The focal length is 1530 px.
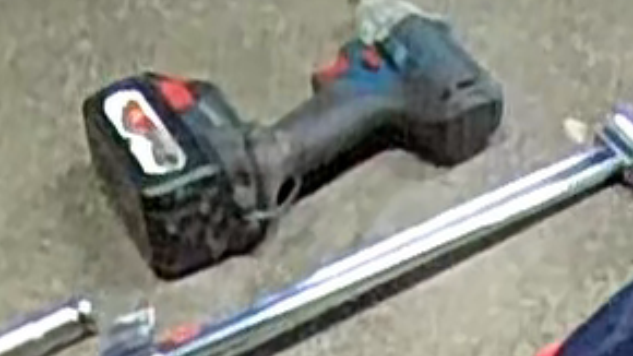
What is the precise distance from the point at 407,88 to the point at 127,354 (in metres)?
0.243

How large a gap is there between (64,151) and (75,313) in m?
0.144

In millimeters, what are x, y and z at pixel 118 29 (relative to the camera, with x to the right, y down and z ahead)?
(-139, -105, 1083)

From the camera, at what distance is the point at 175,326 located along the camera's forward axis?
908 millimetres

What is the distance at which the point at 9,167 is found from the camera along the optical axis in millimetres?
1009

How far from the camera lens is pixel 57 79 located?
3.472 ft

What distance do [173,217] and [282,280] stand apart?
0.090 m

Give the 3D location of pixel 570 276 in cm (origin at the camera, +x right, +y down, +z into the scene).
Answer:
(15.1, 5.8, 90.4)

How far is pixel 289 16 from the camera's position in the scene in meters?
1.060

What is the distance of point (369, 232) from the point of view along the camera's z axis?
0.955 m

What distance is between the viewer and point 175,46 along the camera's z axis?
1073mm

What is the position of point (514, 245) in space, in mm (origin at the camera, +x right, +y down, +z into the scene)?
(119, 41, 918)

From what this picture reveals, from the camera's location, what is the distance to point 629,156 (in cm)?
92.9

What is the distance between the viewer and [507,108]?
0.962 m

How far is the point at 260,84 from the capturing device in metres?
1.048

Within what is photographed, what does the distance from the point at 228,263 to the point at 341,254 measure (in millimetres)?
73

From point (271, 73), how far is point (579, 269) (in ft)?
0.879

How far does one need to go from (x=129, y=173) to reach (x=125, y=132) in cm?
2.6
